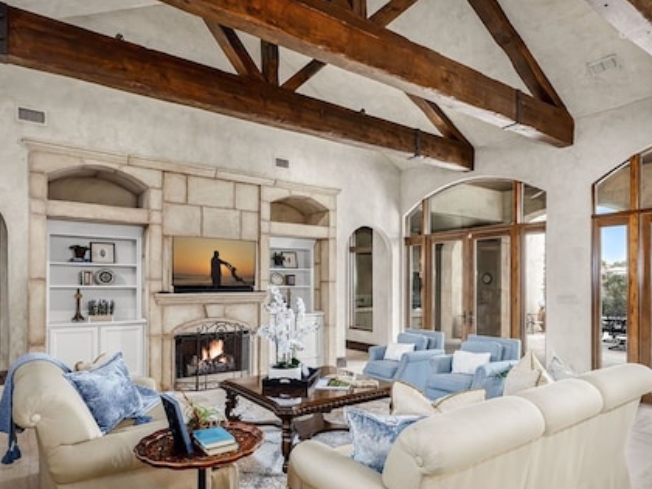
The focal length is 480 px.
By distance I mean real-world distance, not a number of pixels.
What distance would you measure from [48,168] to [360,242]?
19.3 feet

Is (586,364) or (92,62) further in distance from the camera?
(586,364)

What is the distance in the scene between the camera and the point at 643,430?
173 inches

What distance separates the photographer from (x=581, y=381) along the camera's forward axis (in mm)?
2465

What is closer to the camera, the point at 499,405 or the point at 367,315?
the point at 499,405

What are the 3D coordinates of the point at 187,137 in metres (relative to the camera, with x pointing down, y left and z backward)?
(-1.46, 1.89, -6.94)

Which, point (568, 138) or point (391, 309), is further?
point (391, 309)

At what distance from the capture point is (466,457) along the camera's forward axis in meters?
1.76

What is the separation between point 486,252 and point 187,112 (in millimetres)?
4949

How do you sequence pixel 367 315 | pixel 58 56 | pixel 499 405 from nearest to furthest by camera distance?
1. pixel 499 405
2. pixel 58 56
3. pixel 367 315

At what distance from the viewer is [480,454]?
181cm

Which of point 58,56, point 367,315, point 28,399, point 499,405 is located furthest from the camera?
point 367,315

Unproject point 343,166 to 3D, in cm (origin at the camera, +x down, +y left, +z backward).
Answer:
(-131, -33, -840)

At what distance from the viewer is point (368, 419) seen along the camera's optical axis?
2114mm

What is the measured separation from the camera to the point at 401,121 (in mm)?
7535

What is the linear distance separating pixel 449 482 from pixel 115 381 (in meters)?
2.48

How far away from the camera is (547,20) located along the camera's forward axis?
5.24m

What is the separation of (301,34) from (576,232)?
14.7 feet

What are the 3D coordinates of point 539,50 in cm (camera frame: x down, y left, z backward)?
(-225, -250, -563)

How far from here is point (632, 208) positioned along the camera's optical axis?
5.67 metres

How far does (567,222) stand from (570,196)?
35 centimetres

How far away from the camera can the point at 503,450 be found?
6.26 feet

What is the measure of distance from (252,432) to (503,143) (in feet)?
20.3
